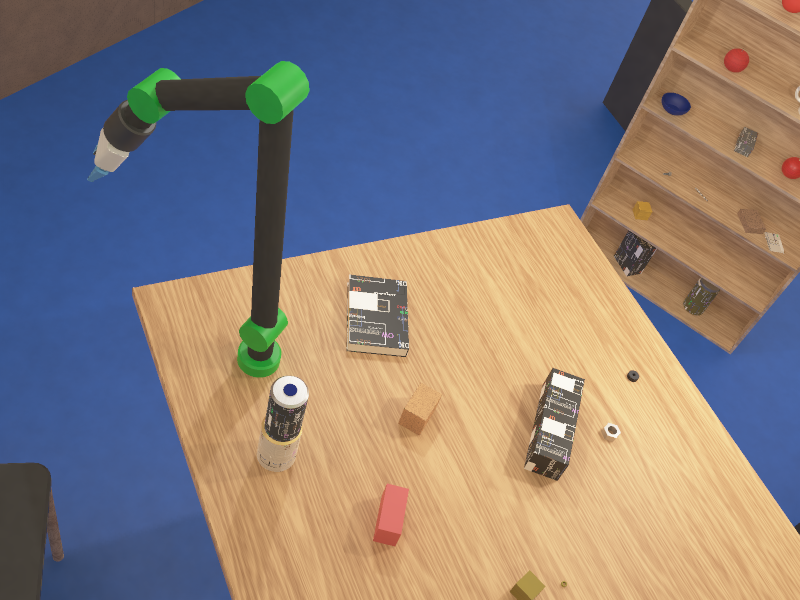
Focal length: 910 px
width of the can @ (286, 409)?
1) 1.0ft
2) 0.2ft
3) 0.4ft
2
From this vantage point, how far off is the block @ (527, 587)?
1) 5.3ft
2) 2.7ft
1
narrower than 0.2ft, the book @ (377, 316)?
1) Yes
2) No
2
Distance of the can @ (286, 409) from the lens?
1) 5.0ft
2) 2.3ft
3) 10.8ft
1
